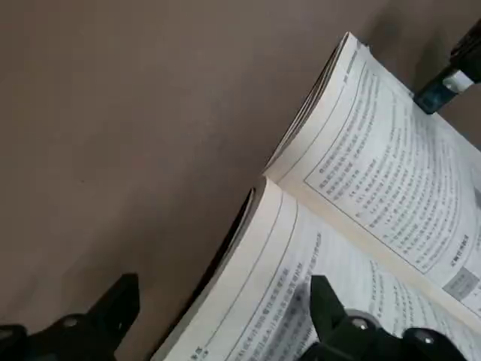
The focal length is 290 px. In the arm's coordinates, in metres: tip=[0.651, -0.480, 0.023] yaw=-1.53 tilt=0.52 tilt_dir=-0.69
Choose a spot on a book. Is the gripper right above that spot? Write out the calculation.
Book: at (364, 201)
Spot straight below the gripper: (226, 279)
Gap right in the image ~ 0.096 m
Gap up in the image ~ 0.049 m
Image right, in the arm's axes = (cos(yaw), sin(yaw)) = (cos(-1.53), sin(-1.53)) = (0.041, -0.999)
Image up, in the arm's axes = (-sin(yaw), cos(yaw)) = (0.999, 0.041)
Move = gap right * image right + gap up * image up = 0.096 * (0.041, -0.999) + 0.049 * (0.999, 0.041) = (0.053, -0.094) m
Goal = tip + move = (0.651, -0.480) + (0.053, -0.094) = (0.704, -0.574) m
Length of the move = sqrt(0.053**2 + (-0.094)**2) = 0.108 m
Lined up (within 0.02 m)? 0.108 >= 0.02, so no
